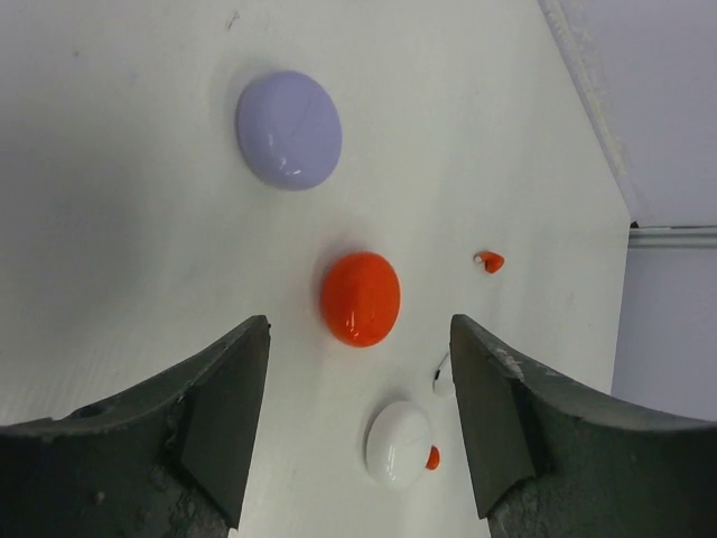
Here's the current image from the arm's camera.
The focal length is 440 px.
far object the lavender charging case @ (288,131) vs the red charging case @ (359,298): the red charging case
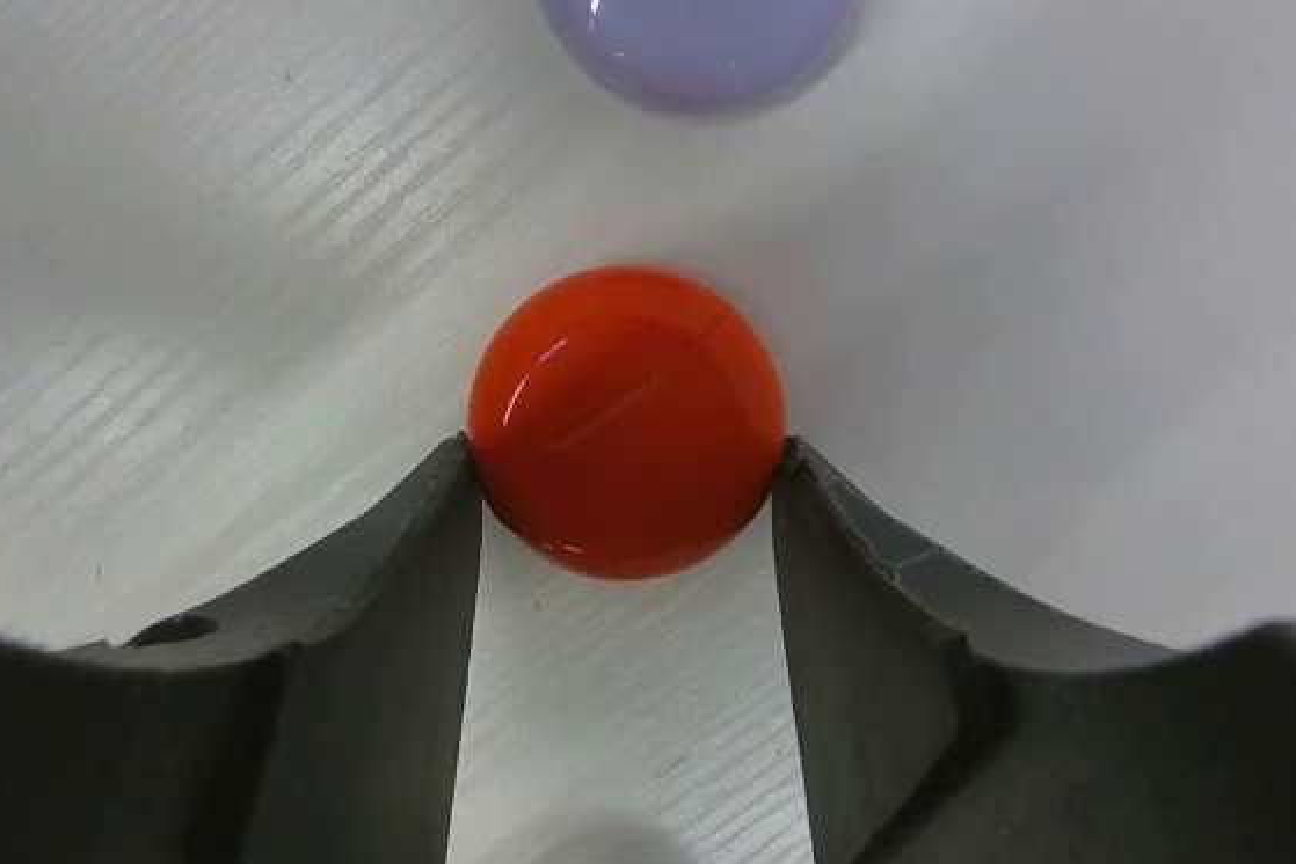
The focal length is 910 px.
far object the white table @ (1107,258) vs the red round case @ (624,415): the white table
